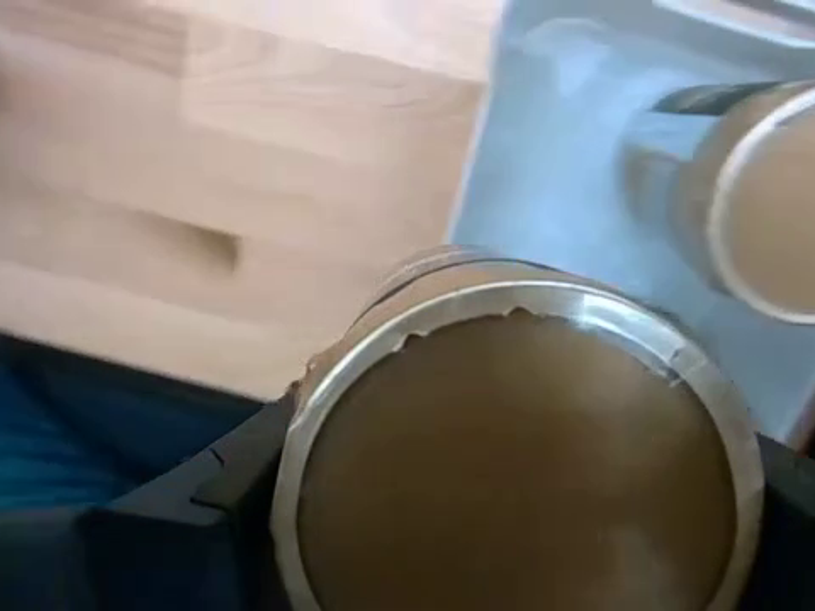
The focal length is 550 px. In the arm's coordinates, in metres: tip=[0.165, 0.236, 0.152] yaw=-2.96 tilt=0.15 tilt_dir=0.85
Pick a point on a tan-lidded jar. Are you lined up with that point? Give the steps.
Tan-lidded jar: pixel (511, 459)
Where the gripper would land: (491, 400)
Offset right in the picture: about 0.003 m
Offset up in the picture: about 0.018 m (measured in the arm's xy plane; from this camera angle, the point appears below the landing spot)
Picture right, in the arm's axes = (cos(yaw), sin(yaw)) = (cos(-2.96), sin(-2.96)) = (-0.984, -0.181)
Picture up, in the arm's axes = (-sin(yaw), cos(yaw)) = (0.181, -0.984)
Move = offset right * picture right + offset up * picture up = 0.003 * (-0.984, -0.181) + 0.018 * (0.181, -0.984) = (0.000, -0.018) m
Target = tip + move = (0.165, 0.236) + (0.000, -0.018) = (0.165, 0.218) m
Length of the move = sqrt(0.000^2 + (-0.018)^2) = 0.018 m
Lined up (within 0.02 m)? 0.018 < 0.02, so yes
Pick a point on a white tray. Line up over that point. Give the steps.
White tray: pixel (573, 117)
Where the gripper would land: (491, 400)
Offset right in the picture: about 0.028 m
Offset up in the picture: about 0.035 m
Picture right, in the arm's axes = (cos(yaw), sin(yaw)) = (cos(-2.96), sin(-2.96)) = (-0.984, -0.181)
Picture up, in the arm's axes = (-sin(yaw), cos(yaw)) = (0.181, -0.984)
Move = offset right * picture right + offset up * picture up = 0.028 * (-0.984, -0.181) + 0.035 * (0.181, -0.984) = (-0.021, -0.040) m
Target = tip + move = (0.165, 0.236) + (-0.021, -0.040) = (0.144, 0.196) m
Length of the move = sqrt((-0.021)^2 + (-0.040)^2) = 0.045 m
Lined up to begin with (within 0.02 m)? 0.045 >= 0.02, so no
